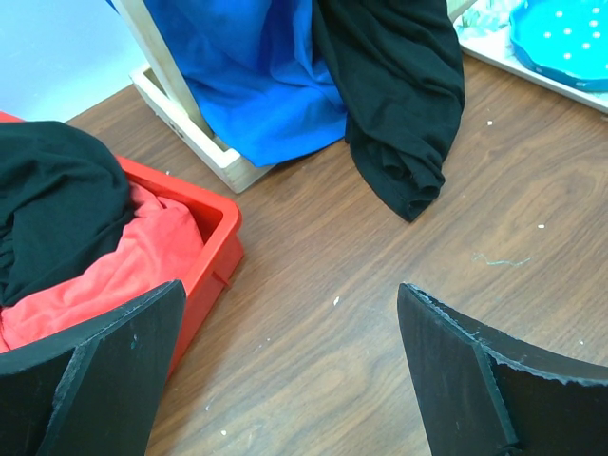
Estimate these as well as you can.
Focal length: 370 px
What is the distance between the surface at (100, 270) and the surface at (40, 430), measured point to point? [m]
0.277 m
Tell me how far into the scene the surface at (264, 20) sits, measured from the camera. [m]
0.390 m
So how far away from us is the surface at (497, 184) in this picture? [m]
0.386 m
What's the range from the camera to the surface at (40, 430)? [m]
0.068 m
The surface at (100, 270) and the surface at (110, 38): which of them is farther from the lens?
the surface at (110, 38)
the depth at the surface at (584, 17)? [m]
0.459 m
